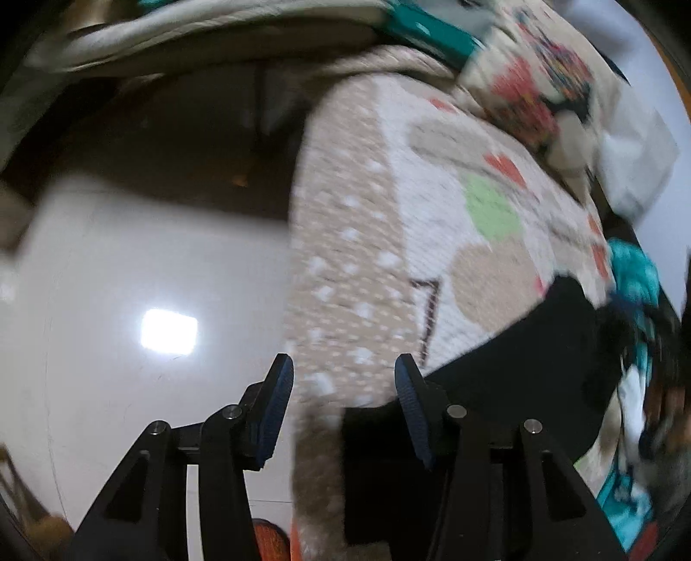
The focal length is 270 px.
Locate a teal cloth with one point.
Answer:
(635, 268)

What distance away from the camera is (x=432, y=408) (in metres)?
0.080

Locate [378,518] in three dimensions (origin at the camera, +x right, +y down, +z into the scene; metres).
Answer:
(0.021, 0.141, 0.118)

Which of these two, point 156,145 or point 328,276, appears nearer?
point 328,276

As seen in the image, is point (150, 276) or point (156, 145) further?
point (156, 145)

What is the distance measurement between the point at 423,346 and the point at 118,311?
0.535 metres

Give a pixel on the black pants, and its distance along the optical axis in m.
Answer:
(518,367), 0.167 m

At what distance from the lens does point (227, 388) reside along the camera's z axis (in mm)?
423

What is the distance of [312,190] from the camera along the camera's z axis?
240 millimetres

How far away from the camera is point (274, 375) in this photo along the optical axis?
99mm

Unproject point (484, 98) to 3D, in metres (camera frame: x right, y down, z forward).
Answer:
(0.213, -0.293, 0.282)

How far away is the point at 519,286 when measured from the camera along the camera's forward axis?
21.1 centimetres

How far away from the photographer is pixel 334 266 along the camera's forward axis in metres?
0.200

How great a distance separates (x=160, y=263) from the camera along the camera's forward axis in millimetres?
439

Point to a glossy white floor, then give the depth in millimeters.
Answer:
(130, 302), 392 millimeters

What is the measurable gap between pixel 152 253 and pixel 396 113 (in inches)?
19.87

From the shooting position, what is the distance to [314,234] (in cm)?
22.0

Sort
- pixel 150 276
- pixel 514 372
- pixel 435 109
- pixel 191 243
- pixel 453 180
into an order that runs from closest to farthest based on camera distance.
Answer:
pixel 514 372
pixel 453 180
pixel 435 109
pixel 150 276
pixel 191 243

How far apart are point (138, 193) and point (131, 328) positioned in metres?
0.319

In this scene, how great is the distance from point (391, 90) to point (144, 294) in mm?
538
